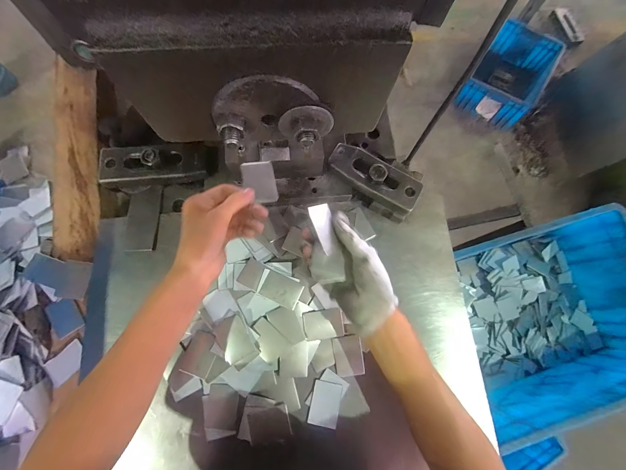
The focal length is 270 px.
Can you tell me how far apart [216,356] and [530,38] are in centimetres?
196.9

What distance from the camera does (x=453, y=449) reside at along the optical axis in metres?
0.25

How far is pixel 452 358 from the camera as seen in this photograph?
1.161ft

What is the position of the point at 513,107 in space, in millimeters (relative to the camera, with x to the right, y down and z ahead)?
(906, -575, 1233)

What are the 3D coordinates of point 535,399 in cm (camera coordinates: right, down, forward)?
(40.6, 30.0, 49.7)

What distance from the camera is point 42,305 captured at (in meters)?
0.35

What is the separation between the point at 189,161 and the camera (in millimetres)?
363

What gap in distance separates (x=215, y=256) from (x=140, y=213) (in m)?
0.19

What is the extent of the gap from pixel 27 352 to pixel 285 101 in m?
0.43

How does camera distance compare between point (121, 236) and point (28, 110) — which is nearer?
point (121, 236)

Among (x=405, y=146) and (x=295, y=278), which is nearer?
(x=295, y=278)

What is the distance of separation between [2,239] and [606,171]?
6.251 ft

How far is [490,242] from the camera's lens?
0.66 meters

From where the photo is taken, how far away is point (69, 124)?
415 mm

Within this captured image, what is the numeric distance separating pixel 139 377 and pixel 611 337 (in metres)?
0.87

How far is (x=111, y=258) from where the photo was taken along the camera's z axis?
0.37 meters

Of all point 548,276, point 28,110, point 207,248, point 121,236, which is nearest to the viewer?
point 207,248

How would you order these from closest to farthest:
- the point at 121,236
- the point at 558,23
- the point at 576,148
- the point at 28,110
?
the point at 121,236 → the point at 28,110 → the point at 576,148 → the point at 558,23

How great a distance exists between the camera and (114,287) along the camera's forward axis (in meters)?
0.36

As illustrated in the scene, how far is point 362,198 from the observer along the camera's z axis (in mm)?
406

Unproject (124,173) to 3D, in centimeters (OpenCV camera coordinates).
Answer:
(-25.0, -8.1, 36.1)

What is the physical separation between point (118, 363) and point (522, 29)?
2.04 metres
